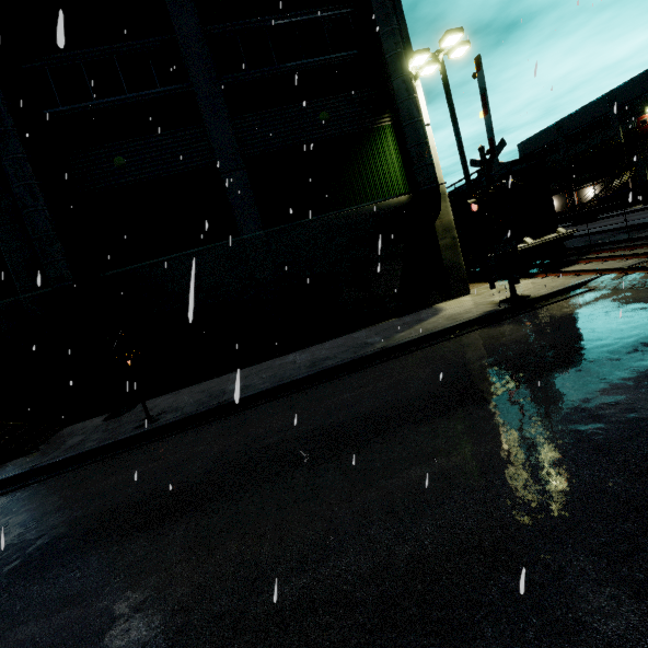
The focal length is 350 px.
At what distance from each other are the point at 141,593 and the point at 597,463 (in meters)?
5.45

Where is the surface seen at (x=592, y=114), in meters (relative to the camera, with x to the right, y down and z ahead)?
(37.05, -28.87, 48.46)

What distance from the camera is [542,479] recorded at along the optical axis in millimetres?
4017

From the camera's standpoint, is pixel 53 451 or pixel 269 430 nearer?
pixel 269 430

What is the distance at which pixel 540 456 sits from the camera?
4.40m

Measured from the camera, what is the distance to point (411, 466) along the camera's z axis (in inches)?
195

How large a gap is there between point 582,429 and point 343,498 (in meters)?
3.32

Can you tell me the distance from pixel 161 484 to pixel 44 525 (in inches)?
84.0

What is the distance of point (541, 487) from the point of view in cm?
391

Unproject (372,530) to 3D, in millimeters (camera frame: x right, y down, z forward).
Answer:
(552, 2355, 4006)

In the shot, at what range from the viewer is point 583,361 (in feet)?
21.7

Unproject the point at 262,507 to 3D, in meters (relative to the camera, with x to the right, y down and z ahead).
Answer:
(-0.89, 2.64, 5.04)

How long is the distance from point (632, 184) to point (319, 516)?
6219 cm

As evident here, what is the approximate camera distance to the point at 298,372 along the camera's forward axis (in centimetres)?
1089

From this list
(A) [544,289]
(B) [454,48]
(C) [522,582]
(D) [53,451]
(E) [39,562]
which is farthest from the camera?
(B) [454,48]

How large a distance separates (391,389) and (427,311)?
7438 millimetres

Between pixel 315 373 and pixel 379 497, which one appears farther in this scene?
pixel 315 373

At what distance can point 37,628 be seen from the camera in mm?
3995

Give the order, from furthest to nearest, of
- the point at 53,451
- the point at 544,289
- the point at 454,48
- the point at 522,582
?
the point at 454,48 → the point at 544,289 → the point at 53,451 → the point at 522,582

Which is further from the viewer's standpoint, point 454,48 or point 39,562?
point 454,48

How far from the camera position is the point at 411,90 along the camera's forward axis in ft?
43.1

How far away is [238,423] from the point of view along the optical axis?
8787 millimetres

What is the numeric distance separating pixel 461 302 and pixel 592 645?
12.9 meters
